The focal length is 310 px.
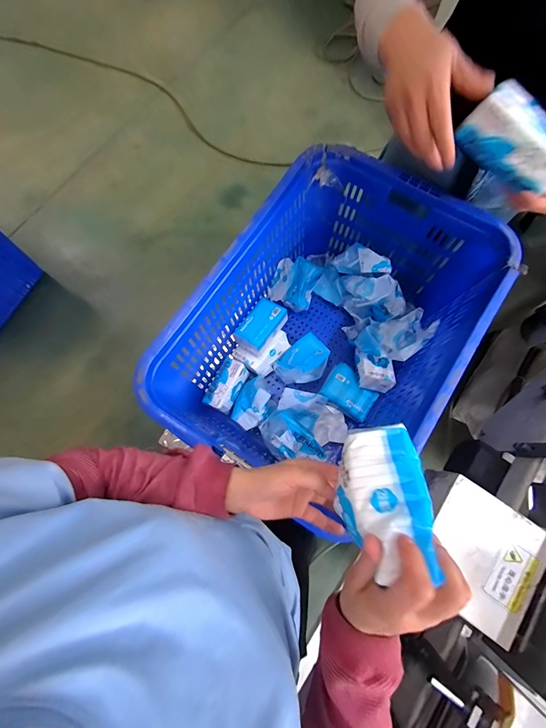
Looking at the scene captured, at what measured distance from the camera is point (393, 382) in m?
0.764

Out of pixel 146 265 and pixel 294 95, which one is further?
pixel 294 95

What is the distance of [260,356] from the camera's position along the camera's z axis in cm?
81.2

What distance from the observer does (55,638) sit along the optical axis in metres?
0.177

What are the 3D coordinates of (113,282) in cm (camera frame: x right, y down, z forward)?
(-72.1, -36.8, 141.0)

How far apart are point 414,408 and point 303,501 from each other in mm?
312

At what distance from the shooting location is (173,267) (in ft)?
4.801

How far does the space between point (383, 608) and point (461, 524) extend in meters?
0.250

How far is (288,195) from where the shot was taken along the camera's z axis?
0.655 meters

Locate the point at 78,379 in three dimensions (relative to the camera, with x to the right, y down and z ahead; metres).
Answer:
(-0.798, 0.064, 1.282)

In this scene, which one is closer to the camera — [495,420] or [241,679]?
[241,679]

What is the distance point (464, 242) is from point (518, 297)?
332 millimetres

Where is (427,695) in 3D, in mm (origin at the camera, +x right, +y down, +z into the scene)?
(219, 470, 444)

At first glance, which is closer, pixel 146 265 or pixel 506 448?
pixel 506 448

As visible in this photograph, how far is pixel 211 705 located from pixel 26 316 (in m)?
1.655

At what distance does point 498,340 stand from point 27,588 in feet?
4.515

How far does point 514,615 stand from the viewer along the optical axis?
39.5cm

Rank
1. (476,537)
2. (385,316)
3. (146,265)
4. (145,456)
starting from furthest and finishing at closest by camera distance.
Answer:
1. (146,265)
2. (385,316)
3. (476,537)
4. (145,456)

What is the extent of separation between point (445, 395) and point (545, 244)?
0.496 meters

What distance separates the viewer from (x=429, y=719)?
17.01 inches

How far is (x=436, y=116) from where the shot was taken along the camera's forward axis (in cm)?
36.5

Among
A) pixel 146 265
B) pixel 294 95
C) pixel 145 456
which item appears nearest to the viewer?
pixel 145 456

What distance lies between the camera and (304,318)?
0.896m
